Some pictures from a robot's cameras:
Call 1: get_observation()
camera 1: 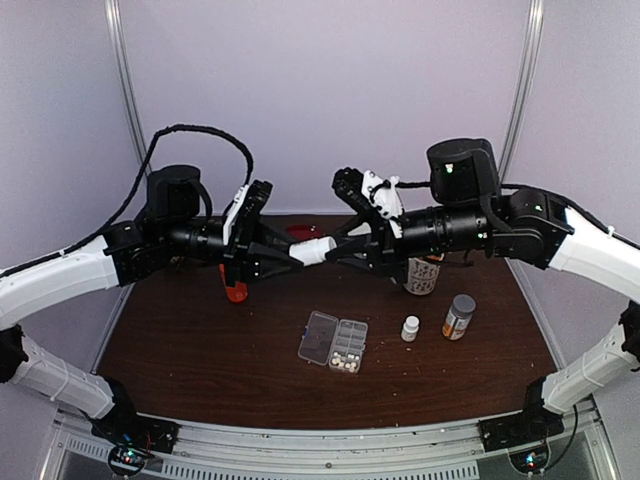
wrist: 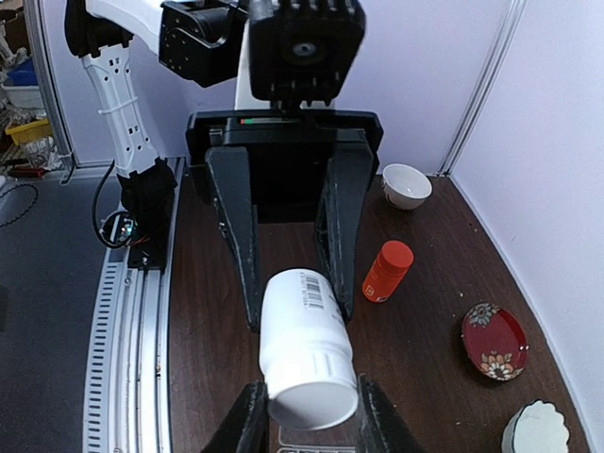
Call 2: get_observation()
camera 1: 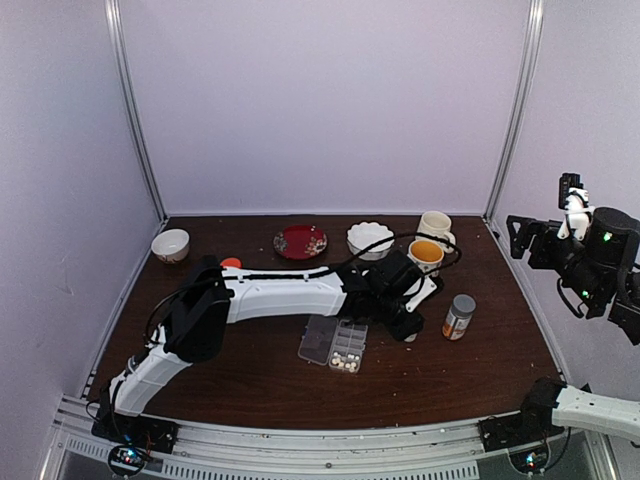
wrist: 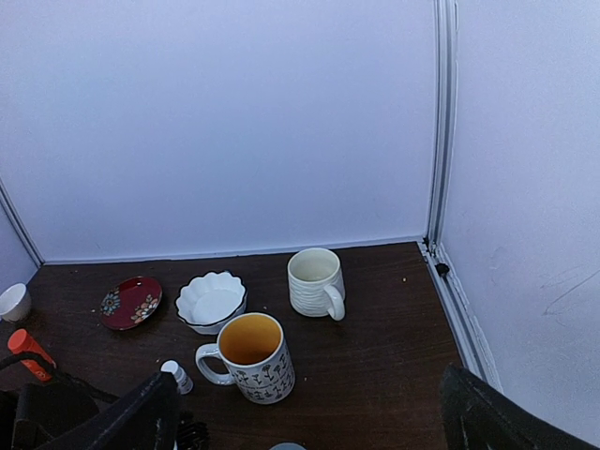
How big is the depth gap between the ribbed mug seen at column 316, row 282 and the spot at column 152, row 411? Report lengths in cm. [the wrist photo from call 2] 42.7
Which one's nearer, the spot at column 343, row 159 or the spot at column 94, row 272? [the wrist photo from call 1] spot at column 343, row 159
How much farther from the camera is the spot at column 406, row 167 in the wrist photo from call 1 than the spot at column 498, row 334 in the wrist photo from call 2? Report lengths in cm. 28.7
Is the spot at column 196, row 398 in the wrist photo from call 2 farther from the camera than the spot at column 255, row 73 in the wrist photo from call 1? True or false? true
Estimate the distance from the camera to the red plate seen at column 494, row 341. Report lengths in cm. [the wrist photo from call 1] 49.0
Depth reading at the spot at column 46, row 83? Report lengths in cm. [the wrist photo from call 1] 46.5
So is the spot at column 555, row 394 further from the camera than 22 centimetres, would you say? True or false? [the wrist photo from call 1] true
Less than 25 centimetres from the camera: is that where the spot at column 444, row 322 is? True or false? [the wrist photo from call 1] false
